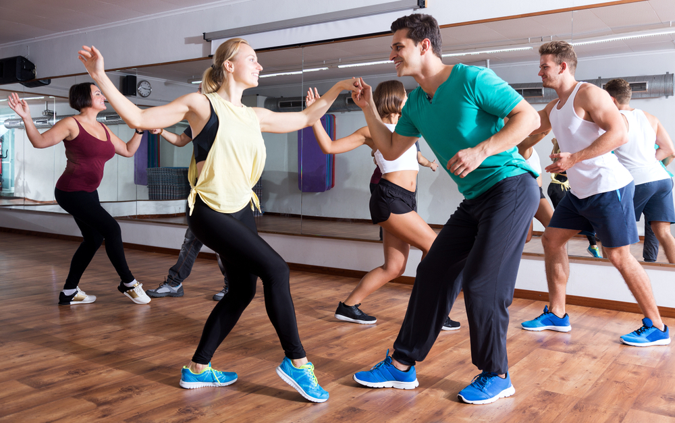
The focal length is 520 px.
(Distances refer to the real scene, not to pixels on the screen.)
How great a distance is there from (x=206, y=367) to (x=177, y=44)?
473 centimetres

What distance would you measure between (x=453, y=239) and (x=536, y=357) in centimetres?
101

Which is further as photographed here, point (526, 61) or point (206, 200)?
point (526, 61)

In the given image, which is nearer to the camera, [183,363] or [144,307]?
[183,363]

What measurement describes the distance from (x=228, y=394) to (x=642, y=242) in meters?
2.95

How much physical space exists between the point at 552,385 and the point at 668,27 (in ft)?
8.68

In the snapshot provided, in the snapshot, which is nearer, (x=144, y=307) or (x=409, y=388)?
(x=409, y=388)

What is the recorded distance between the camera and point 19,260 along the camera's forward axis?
544 cm

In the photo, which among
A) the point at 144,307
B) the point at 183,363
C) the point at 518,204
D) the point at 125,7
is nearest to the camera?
the point at 518,204

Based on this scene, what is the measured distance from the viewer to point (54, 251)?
615cm

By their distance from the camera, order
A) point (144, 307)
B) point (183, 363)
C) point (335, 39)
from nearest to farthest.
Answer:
point (183, 363) < point (144, 307) < point (335, 39)

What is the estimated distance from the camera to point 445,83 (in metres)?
1.94

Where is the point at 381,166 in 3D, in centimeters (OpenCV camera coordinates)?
(25, -26, 301)

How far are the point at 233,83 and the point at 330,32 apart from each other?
9.76ft

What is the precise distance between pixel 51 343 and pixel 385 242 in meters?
1.95

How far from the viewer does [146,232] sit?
250 inches

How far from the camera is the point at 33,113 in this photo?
745 cm

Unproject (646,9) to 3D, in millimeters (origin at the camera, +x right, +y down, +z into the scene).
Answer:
(2060, -1351, 3441)

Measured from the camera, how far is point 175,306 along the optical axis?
11.9 ft

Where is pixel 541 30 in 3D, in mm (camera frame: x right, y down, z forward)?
(1520, -1356, 3854)

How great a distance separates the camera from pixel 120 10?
19.6 feet

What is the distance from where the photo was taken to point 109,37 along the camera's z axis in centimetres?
654

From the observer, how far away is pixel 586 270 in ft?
12.5
